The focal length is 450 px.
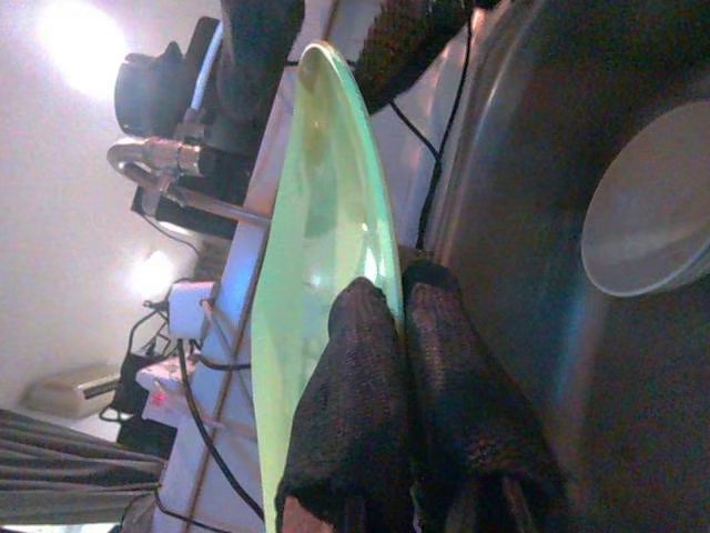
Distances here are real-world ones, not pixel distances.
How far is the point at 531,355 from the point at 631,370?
98 millimetres

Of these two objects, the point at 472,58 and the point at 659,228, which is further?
the point at 472,58

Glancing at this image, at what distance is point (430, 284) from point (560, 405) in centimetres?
43.3

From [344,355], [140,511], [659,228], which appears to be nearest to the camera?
[344,355]

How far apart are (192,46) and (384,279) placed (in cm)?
55.8

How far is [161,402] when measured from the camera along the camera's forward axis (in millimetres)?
550

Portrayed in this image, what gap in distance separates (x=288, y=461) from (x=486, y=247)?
45.4 centimetres

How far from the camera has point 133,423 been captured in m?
0.572

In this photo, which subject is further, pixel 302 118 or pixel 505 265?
pixel 505 265

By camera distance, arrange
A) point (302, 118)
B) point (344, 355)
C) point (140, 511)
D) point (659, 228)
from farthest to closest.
1. point (140, 511)
2. point (659, 228)
3. point (302, 118)
4. point (344, 355)

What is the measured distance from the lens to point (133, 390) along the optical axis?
0.558 meters

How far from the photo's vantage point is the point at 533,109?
1.546ft

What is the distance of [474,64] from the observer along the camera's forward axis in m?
0.573

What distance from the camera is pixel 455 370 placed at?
65 mm

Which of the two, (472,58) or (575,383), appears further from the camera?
(472,58)

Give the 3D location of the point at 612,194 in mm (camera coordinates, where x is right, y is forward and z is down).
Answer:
(251, 445, -73)

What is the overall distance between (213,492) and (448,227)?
0.410m

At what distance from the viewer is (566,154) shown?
0.481 m

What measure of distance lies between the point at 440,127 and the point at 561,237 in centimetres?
22.1

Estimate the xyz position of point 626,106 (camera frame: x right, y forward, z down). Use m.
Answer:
(0.262, 0.440, -0.160)

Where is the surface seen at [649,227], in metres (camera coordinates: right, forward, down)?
(0.255, 0.394, -0.036)

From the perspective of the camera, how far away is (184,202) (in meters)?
0.424

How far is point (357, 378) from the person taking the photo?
0.065 metres
